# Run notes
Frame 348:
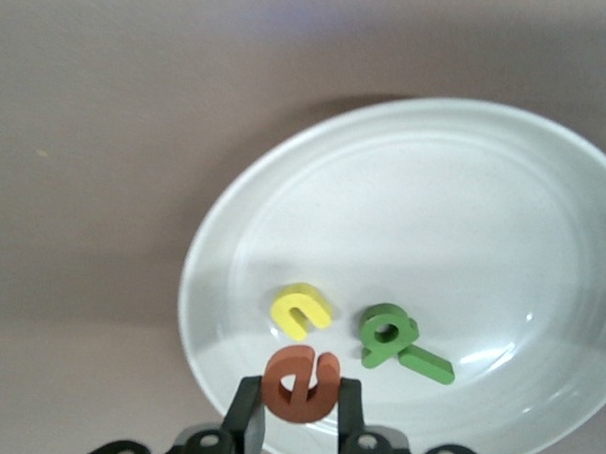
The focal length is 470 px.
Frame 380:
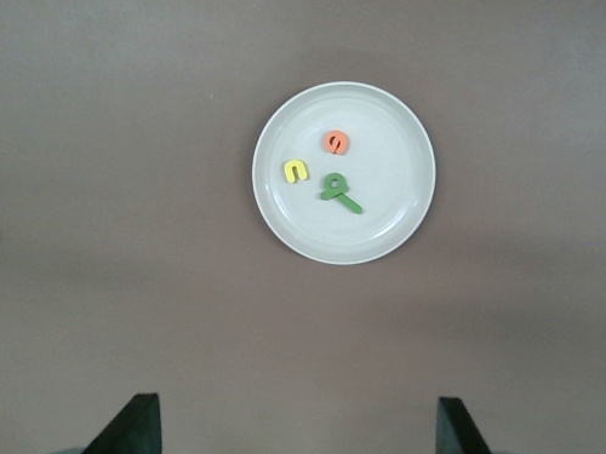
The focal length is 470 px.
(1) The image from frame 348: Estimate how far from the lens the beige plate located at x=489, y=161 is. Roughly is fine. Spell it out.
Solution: One hundred seventy-five millimetres
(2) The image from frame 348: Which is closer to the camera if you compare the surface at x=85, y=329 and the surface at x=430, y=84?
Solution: The surface at x=430, y=84
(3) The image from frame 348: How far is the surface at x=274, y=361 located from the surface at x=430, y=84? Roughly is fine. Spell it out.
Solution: One hundred fifteen millimetres
